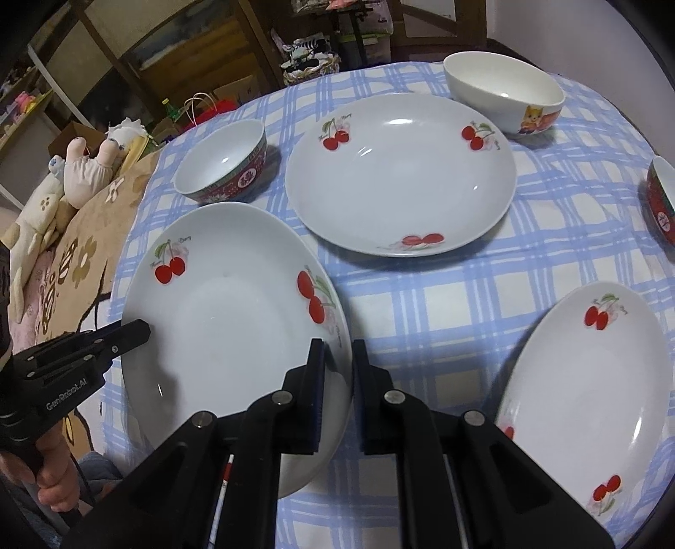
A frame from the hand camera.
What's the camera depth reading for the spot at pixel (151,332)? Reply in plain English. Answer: Maybe 16.5 cm.
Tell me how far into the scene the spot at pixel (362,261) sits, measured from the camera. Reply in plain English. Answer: I'd say 18.3 cm.
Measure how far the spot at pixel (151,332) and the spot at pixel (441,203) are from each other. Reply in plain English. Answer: Straight line: 24.9 cm.
